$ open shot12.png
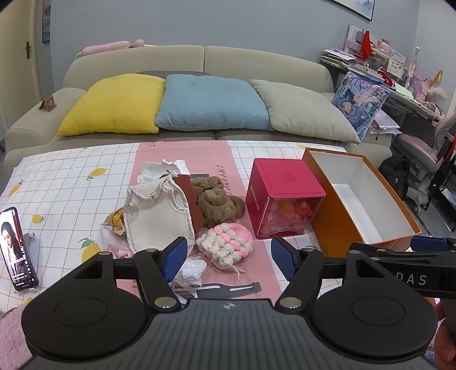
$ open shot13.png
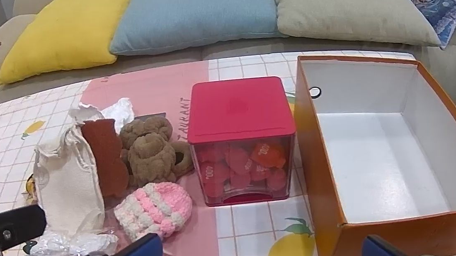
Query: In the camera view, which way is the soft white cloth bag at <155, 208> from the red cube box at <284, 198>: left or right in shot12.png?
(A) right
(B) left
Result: (B) left
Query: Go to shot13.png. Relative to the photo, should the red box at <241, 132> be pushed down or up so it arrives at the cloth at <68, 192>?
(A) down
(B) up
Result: (A) down
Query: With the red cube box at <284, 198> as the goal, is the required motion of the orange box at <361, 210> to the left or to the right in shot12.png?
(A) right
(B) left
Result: (B) left
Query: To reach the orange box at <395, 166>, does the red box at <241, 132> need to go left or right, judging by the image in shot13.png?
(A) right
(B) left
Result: (A) right
